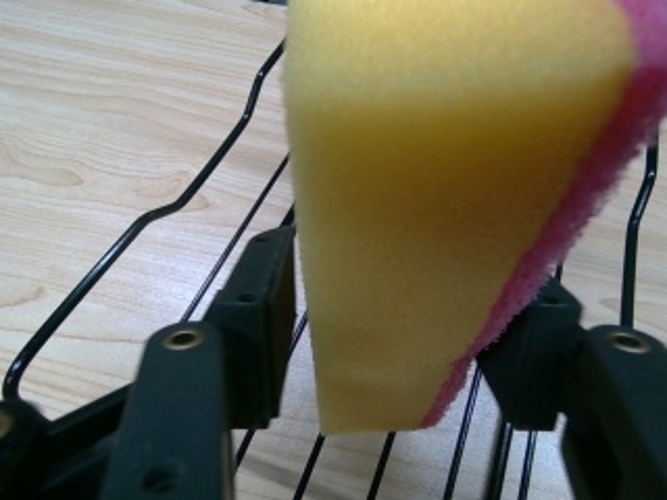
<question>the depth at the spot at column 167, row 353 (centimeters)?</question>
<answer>Around 6.7 centimeters</answer>
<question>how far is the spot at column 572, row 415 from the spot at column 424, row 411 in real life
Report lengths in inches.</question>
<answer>Around 1.0 inches</answer>
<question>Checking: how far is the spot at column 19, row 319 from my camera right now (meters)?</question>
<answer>Around 0.181 meters</answer>
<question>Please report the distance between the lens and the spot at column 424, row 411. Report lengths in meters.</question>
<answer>Around 0.088 meters</answer>
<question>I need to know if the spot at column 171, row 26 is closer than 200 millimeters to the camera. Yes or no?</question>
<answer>No</answer>
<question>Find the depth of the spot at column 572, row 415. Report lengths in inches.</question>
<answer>Around 2.9 inches</answer>
